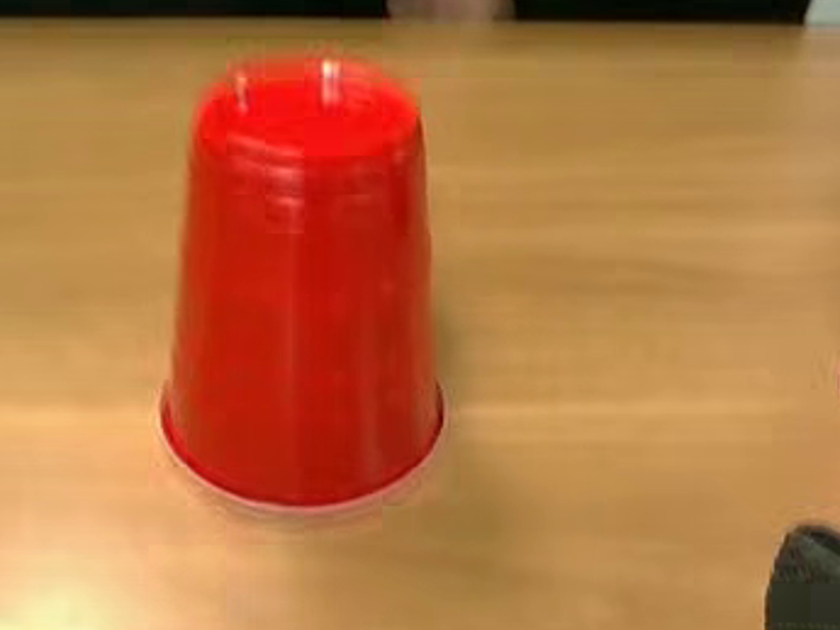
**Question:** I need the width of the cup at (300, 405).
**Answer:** 7.0 centimetres

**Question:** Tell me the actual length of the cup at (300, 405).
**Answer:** 13.1 centimetres

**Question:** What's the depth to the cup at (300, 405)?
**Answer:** 26.6 centimetres

